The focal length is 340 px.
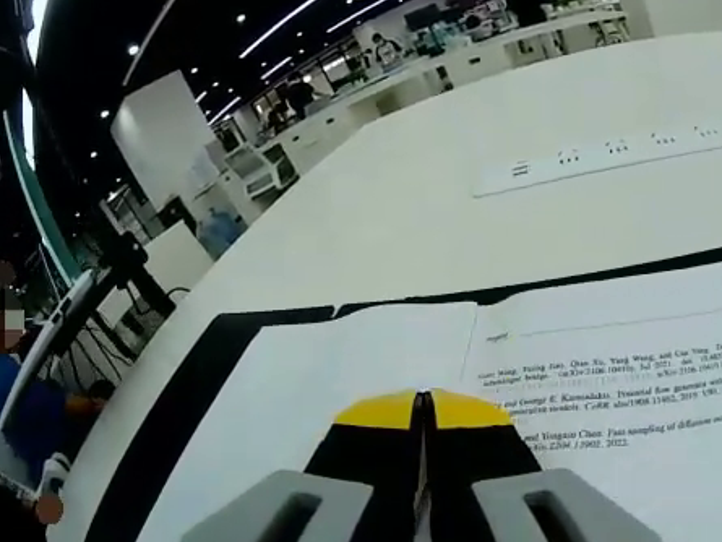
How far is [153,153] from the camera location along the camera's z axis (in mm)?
3689

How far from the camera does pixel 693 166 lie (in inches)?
5.35

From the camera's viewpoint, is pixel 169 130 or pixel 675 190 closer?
pixel 675 190

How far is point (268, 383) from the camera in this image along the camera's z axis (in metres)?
0.206

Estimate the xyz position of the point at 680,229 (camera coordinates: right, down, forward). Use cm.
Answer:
(16.0, -1.8, 11.6)

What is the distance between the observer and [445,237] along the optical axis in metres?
0.234

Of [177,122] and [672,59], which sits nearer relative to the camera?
[672,59]

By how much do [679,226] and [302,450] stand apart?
0.221 metres

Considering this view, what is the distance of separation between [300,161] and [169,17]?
262.5 centimetres

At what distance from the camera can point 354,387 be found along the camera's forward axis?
0.162 m

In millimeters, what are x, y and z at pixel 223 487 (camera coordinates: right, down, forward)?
(-80, 119, 151)

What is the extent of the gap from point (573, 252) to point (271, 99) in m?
5.962

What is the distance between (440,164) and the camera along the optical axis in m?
0.354

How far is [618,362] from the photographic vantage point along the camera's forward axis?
91mm

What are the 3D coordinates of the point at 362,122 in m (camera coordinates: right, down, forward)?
(-0.013, -1.100, 2.391)

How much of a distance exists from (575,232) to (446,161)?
0.218 metres

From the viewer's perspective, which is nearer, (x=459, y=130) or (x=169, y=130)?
(x=459, y=130)

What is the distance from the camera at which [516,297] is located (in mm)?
145

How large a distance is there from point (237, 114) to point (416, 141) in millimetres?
5678

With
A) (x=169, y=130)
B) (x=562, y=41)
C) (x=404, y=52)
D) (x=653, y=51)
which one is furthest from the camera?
(x=404, y=52)

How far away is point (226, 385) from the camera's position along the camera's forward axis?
234 millimetres

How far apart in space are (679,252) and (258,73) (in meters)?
6.321

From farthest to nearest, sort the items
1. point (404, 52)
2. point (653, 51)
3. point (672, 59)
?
1. point (404, 52)
2. point (653, 51)
3. point (672, 59)
